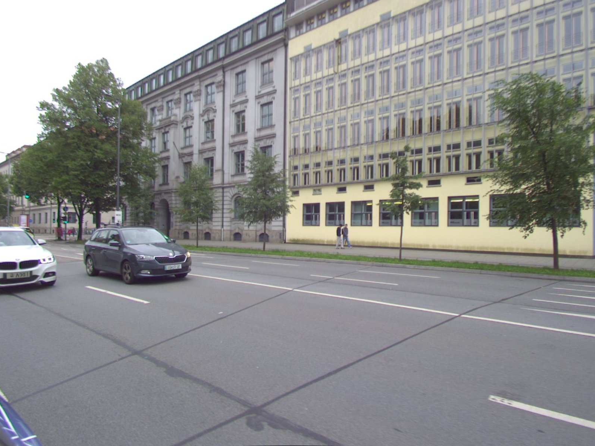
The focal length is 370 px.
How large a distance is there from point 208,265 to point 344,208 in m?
24.6

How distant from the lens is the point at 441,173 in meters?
24.7

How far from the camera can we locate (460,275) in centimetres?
1172

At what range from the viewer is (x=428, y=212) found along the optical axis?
84.0 ft

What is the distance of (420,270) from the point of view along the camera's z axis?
13350mm

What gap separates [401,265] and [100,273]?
11.2m

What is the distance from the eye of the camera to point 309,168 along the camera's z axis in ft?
105

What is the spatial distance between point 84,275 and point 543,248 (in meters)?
22.4

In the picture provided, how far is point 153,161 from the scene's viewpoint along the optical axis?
40.3m

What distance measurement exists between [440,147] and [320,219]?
1105 centimetres

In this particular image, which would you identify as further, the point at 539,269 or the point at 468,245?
the point at 468,245

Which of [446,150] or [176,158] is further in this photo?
[176,158]

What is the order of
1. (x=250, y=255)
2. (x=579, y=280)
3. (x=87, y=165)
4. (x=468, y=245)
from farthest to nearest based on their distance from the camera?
(x=87, y=165) → (x=468, y=245) → (x=250, y=255) → (x=579, y=280)

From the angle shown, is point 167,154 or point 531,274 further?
point 167,154

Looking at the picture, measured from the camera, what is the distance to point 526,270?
42.6ft

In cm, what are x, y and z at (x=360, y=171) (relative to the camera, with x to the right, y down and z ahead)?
(592, -470, 3481)

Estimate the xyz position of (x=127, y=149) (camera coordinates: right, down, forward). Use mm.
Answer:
(-17996, -7604, 39053)

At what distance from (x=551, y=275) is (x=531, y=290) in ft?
16.2

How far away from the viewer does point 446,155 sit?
965 inches

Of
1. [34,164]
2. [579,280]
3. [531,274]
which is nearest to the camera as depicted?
[579,280]

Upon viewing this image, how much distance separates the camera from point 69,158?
1451 inches

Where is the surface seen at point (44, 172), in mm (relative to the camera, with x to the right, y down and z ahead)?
(-24407, -4744, 35465)

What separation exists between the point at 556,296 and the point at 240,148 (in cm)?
3420
